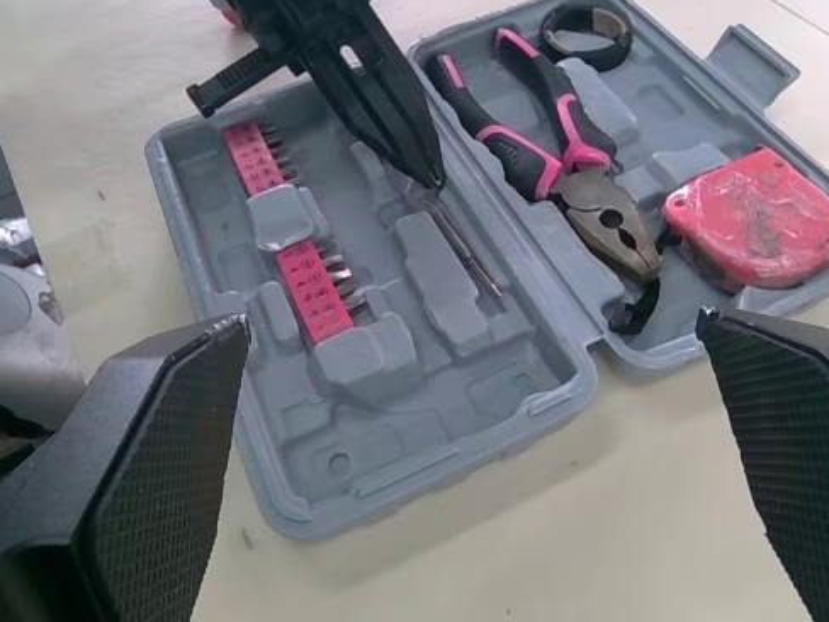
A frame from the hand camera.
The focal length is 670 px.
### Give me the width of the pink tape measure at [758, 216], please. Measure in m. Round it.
0.06 metres

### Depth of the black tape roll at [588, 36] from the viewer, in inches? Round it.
14 inches

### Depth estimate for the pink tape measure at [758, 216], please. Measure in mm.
257 millimetres

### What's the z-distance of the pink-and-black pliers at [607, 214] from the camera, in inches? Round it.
11 inches

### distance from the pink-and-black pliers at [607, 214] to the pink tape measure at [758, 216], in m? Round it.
0.06 metres

